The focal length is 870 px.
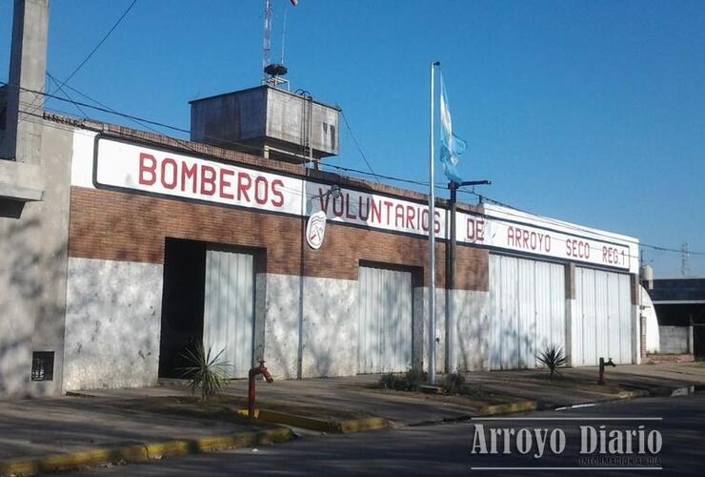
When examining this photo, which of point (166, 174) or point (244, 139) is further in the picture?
point (244, 139)

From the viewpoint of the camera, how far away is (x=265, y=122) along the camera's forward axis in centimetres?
2844

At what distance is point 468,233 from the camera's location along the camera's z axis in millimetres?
29391

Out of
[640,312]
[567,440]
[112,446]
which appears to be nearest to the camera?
[112,446]

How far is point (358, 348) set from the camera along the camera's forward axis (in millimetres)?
25359

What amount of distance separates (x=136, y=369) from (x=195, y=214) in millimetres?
3855

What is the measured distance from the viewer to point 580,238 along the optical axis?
3547 centimetres

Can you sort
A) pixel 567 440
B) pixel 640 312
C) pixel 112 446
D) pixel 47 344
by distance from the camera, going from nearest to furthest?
pixel 112 446 < pixel 567 440 < pixel 47 344 < pixel 640 312

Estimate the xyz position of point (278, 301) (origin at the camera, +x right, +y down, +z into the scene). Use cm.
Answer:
(-191, 164, 2253)

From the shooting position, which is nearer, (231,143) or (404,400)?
(404,400)

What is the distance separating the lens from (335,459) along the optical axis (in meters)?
11.6

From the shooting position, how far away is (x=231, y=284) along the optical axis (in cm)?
2189

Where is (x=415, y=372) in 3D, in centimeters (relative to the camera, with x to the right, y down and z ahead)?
(157, 332, 2161)

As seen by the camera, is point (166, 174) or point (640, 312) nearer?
point (166, 174)

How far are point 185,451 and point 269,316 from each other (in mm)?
10106

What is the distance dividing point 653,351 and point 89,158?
122ft

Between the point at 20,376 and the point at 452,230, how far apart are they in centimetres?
1489

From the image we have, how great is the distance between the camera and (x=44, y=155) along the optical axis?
17281 mm

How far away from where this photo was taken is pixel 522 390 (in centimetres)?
2284

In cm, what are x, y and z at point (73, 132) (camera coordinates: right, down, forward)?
(-570, -217, 1781)

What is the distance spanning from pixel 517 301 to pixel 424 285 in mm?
5851

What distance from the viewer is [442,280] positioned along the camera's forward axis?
28.0 meters

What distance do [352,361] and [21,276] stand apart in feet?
34.5
